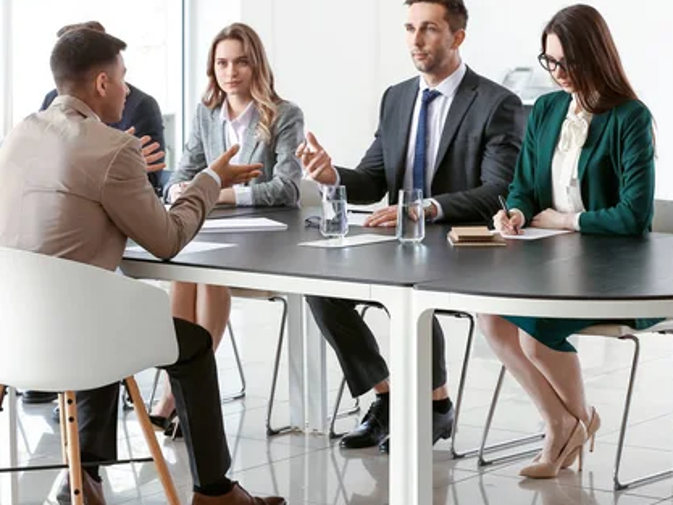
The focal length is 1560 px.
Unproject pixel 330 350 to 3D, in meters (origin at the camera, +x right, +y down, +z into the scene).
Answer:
(-0.03, 0.39, 6.22)

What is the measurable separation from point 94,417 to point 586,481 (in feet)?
4.49

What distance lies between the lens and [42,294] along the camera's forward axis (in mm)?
3434

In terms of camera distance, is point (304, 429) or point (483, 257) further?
point (304, 429)

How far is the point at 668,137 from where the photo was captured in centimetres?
945

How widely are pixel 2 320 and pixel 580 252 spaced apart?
1.38 metres

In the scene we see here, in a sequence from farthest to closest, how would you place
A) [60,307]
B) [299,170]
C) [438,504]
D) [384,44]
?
1. [384,44]
2. [299,170]
3. [438,504]
4. [60,307]

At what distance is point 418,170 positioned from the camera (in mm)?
4823

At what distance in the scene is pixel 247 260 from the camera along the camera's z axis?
3647 mm

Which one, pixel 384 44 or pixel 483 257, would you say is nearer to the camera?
pixel 483 257

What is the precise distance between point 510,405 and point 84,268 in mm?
2264

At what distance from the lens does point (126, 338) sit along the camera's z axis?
3513 mm

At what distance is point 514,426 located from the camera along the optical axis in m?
5.00

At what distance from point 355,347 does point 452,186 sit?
575mm

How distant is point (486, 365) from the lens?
236 inches

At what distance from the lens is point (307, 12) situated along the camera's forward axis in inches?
388

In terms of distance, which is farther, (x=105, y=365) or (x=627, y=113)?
(x=627, y=113)

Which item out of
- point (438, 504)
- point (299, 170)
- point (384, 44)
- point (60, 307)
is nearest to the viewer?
point (60, 307)

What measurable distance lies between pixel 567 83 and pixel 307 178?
3.04ft

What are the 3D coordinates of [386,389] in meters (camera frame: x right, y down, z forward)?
(0.15, 0.42, 4.79)

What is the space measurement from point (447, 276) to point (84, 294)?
0.80m

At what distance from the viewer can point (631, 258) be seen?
12.0 ft

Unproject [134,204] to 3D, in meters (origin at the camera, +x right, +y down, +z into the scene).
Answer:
(-0.46, -0.11, 3.58)
